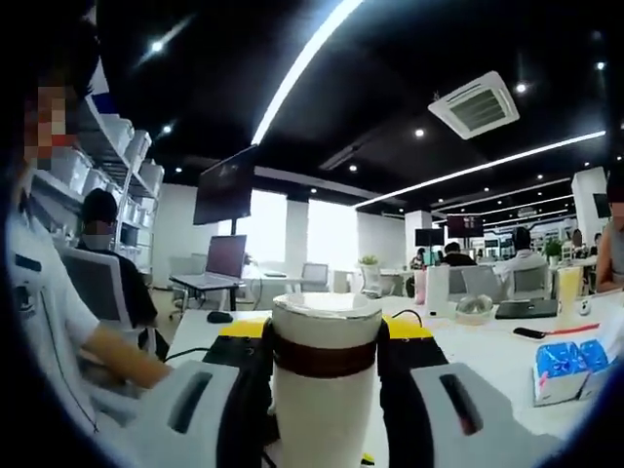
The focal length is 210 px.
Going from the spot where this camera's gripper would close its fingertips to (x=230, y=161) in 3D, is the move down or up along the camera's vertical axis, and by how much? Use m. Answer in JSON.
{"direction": "up", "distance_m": 0.417}

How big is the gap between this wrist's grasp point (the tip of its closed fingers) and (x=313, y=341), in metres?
0.05

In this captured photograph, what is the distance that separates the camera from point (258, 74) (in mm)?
1819

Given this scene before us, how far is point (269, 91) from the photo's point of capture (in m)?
2.11

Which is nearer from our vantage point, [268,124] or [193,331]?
[193,331]

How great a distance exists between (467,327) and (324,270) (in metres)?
2.98

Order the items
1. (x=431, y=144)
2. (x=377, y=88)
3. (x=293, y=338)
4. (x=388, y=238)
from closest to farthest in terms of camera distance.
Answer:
(x=293, y=338) → (x=377, y=88) → (x=431, y=144) → (x=388, y=238)

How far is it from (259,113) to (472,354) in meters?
3.18

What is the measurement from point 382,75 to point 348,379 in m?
2.58

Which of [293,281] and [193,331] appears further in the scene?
[293,281]

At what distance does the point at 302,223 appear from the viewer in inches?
213.13

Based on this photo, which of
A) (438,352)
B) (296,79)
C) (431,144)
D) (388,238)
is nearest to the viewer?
(438,352)

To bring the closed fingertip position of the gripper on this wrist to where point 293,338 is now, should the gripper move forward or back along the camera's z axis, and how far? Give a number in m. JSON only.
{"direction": "back", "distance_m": 0.043}

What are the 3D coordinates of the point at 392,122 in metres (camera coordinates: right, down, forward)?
(1.024, -1.545, 2.638)

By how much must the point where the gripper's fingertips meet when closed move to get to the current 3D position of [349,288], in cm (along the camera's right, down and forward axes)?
(61.7, 138.6, 456.8)

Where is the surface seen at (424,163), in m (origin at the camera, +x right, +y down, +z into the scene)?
(2.025, -1.272, 3.617)

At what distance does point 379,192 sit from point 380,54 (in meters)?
3.89

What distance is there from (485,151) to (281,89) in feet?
11.54

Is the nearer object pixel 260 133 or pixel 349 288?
pixel 260 133

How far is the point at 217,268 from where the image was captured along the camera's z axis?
39.88 inches

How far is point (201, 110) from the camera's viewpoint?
89.59 inches

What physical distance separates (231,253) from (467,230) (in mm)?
3046

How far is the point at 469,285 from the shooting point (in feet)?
4.21

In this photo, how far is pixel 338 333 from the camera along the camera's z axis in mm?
82

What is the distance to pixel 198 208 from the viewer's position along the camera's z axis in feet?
3.75

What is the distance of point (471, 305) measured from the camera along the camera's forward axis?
24.27 inches

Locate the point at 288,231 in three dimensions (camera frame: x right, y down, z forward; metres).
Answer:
(-0.878, 0.112, 5.161)
